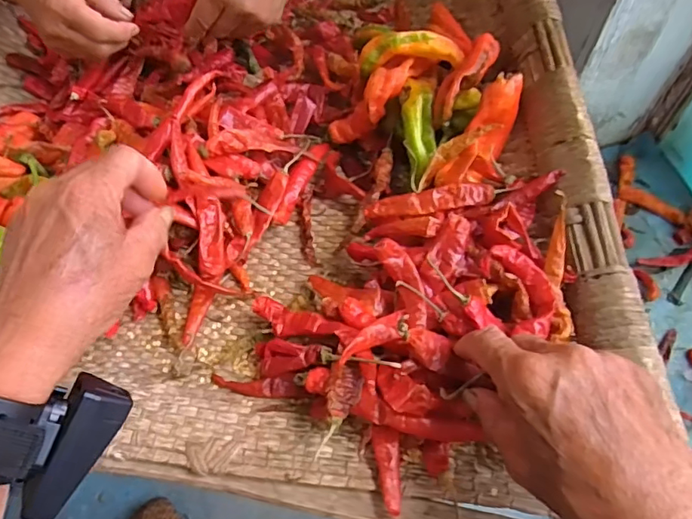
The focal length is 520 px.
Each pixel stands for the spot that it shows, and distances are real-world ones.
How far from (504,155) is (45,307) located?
355mm

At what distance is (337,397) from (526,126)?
270 mm

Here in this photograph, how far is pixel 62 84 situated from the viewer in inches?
20.25

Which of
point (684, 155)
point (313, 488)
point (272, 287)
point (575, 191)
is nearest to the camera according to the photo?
point (313, 488)

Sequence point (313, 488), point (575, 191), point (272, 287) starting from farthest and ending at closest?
point (272, 287)
point (575, 191)
point (313, 488)

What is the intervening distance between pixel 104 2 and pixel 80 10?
0.100ft

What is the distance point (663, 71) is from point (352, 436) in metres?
0.869

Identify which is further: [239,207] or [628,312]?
[239,207]

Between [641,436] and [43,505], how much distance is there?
0.281 meters

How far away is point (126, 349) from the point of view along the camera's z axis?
0.377m

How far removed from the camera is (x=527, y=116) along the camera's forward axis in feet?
1.408

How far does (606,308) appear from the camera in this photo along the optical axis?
336 millimetres

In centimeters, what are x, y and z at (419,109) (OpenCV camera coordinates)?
(5.9, -12.0, 42.0)

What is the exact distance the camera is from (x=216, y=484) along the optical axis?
0.311 m

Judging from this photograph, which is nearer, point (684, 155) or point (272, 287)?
point (272, 287)

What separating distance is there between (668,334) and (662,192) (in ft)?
1.031

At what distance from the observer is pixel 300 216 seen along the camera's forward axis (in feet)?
1.431

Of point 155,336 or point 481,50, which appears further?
point 481,50

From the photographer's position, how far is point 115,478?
0.683 metres

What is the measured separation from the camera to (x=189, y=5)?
45.7 centimetres

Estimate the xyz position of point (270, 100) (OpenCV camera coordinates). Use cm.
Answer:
(-6.8, -14.3, 46.5)

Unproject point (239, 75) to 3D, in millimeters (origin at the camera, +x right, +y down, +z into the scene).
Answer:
(-107, -184, 517)

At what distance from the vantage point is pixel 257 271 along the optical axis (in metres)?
0.417
